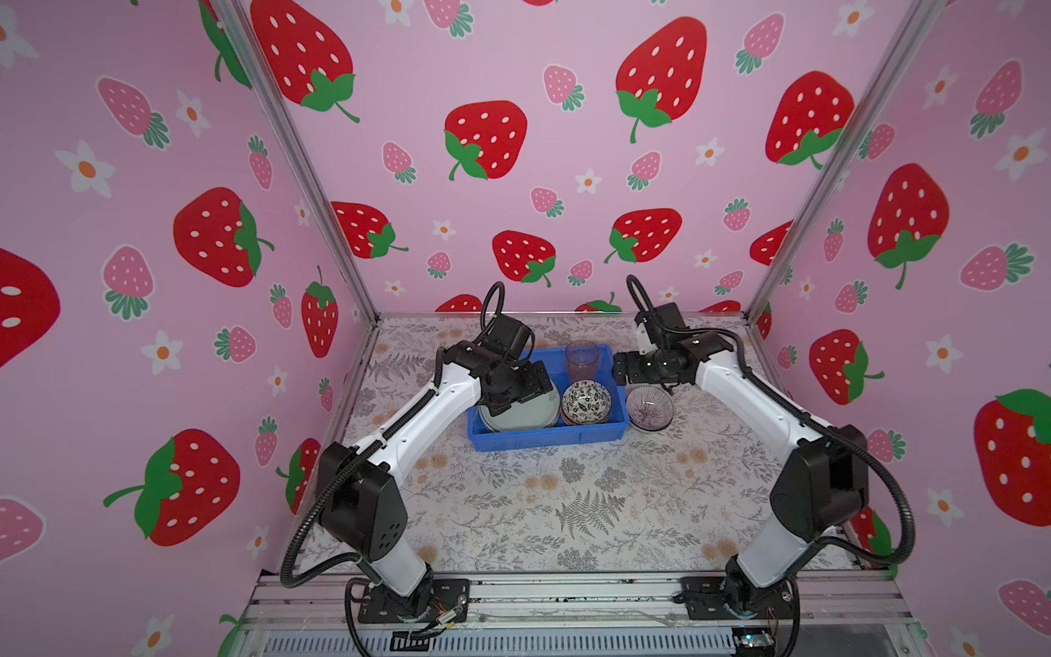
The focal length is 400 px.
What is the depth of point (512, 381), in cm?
70.2
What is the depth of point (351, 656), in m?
0.712
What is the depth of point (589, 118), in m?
0.850
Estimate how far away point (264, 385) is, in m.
0.813
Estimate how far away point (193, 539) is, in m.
0.631
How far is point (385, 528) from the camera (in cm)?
46.3
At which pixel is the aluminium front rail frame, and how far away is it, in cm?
(284, 615), 74.4 cm
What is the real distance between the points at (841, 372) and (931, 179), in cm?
40.4
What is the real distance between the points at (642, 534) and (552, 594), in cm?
21.9
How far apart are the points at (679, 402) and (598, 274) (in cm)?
42.5
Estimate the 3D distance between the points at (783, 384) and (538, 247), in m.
0.793
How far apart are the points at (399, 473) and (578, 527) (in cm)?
50.7
